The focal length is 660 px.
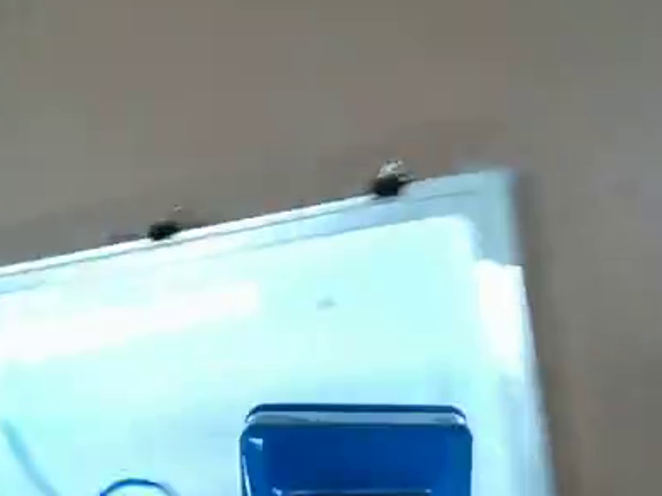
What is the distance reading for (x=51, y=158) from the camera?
0.38 metres

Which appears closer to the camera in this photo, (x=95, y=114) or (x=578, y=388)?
(x=578, y=388)

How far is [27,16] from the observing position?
0.39 metres

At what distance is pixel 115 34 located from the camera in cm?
37.4

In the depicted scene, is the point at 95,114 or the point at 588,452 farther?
the point at 95,114

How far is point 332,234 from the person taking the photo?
32.0 centimetres

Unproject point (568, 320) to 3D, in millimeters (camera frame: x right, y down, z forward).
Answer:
(111, 34, 296)

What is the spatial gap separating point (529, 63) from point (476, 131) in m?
0.04

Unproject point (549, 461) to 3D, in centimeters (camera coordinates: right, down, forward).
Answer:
(10.1, 9.8, 28.6)

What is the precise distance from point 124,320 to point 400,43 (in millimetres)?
198

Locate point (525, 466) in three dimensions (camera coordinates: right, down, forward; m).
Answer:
(0.089, 0.100, 0.287)

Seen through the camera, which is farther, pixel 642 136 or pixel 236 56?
pixel 236 56

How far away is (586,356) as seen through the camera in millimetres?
292

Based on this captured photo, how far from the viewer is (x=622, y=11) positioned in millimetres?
299

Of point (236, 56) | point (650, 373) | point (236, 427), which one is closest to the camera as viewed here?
point (650, 373)

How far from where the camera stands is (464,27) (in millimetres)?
320

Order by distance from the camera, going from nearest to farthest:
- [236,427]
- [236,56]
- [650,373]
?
1. [650,373]
2. [236,427]
3. [236,56]

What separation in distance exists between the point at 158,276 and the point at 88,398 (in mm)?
76

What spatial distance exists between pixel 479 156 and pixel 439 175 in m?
0.02

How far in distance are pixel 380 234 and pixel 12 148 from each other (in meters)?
0.22

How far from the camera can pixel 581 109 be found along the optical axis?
301mm

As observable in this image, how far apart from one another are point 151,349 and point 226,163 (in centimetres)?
10.3

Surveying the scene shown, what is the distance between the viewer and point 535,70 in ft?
1.01
